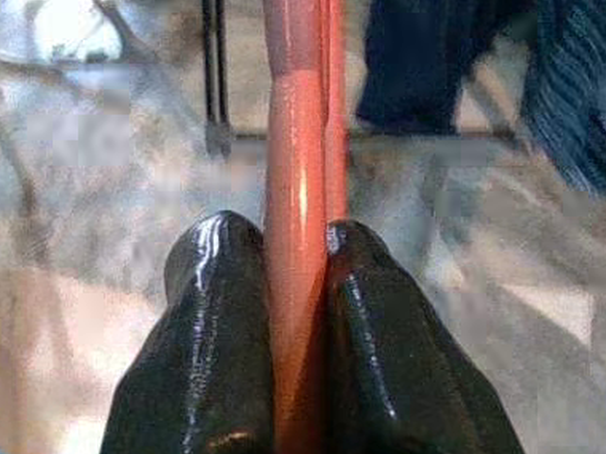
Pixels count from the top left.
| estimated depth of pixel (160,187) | 113.1 cm |
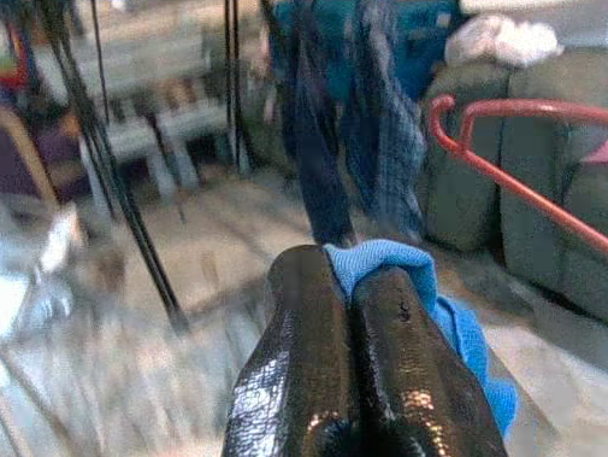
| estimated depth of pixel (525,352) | 108.7 cm |
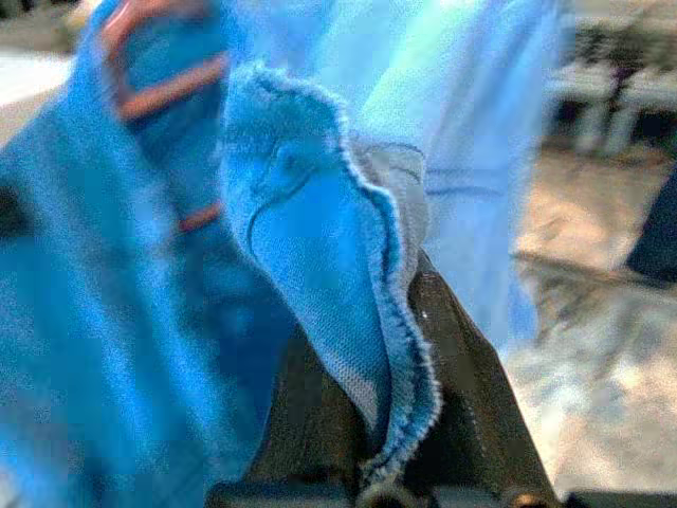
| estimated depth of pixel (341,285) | 6.5 cm |
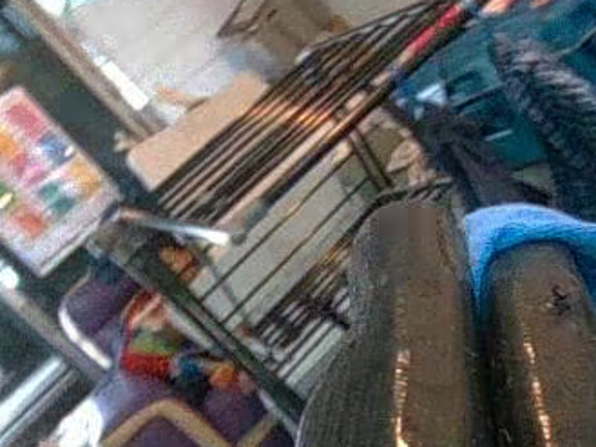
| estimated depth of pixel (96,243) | 138.3 cm |
